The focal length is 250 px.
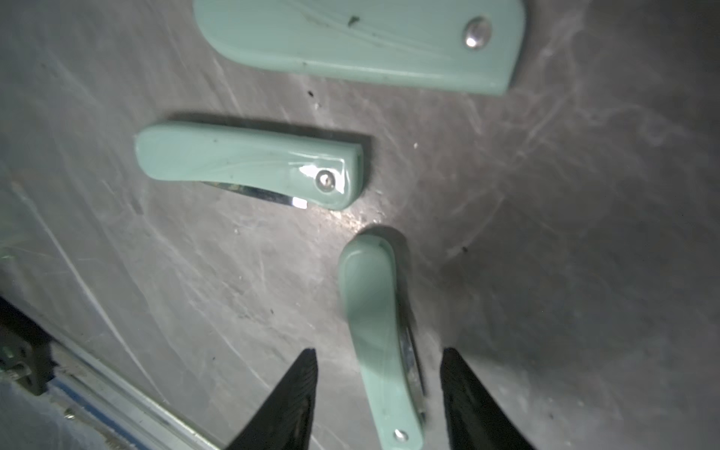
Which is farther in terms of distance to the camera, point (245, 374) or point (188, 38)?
point (245, 374)

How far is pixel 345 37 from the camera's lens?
0.073 m

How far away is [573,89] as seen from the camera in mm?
68

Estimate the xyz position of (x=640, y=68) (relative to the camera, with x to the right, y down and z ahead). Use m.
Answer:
(0.067, -0.035, 0.063)

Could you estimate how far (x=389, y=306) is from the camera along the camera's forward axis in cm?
9.7

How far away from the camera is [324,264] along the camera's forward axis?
0.108 metres

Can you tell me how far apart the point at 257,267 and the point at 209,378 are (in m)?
0.094

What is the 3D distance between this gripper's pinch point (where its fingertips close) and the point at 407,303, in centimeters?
2.5

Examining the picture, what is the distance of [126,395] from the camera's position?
192mm

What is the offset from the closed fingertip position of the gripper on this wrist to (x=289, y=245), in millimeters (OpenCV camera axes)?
(-36, -40, 15)

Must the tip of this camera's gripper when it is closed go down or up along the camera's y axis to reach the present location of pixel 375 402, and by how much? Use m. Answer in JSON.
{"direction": "down", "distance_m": 0.025}

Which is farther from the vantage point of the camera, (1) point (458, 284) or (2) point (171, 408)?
(2) point (171, 408)

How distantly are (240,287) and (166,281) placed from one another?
52mm

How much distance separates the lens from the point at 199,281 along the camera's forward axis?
133 mm

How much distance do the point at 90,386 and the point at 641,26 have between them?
0.366m

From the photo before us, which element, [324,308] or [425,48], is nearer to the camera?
[425,48]

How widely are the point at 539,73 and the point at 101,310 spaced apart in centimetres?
26.6

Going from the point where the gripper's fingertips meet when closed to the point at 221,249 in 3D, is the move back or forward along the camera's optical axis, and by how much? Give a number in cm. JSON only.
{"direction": "forward", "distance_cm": 2.7}

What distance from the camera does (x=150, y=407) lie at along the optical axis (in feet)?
0.613

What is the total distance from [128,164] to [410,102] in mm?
138

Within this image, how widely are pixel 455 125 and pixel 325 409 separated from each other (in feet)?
0.471

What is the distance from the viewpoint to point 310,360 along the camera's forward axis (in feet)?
0.289

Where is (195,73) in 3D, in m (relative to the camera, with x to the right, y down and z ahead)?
(-0.068, -0.053, 0.098)

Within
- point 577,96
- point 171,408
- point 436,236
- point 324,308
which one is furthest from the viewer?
point 171,408

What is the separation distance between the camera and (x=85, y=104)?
4.71 inches

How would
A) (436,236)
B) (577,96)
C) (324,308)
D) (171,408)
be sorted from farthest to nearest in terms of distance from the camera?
(171,408) → (324,308) → (436,236) → (577,96)

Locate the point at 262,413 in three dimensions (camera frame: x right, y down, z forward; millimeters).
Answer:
(-27, 46, 64)
